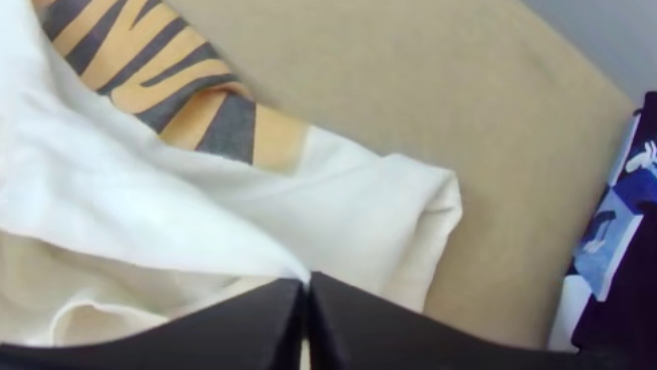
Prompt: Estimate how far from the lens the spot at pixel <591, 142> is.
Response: 11.2 inches.

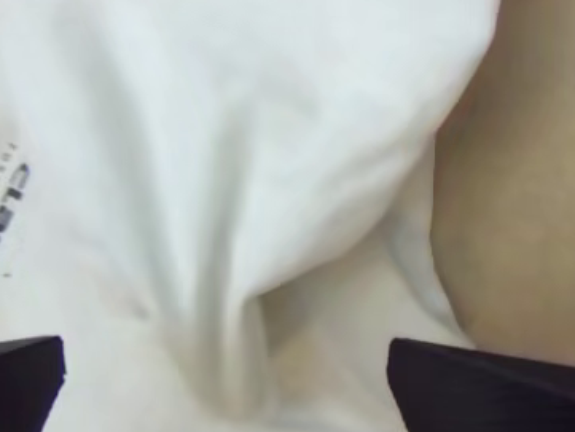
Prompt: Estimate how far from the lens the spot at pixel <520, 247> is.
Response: 6.5 inches.

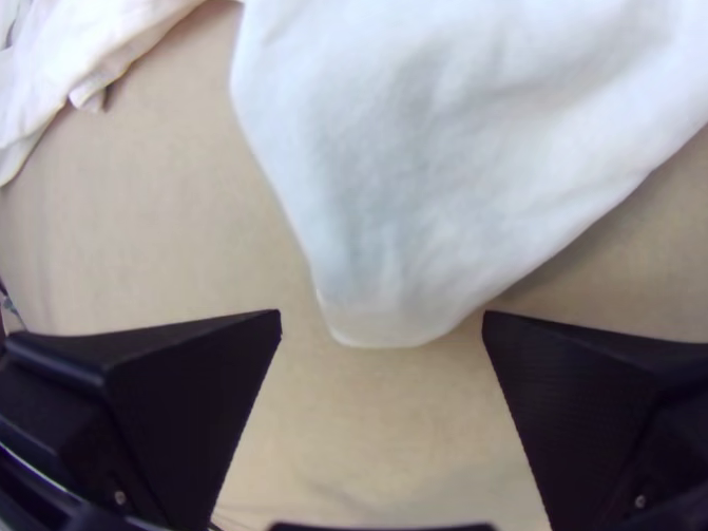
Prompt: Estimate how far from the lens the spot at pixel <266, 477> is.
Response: 8.1 inches.

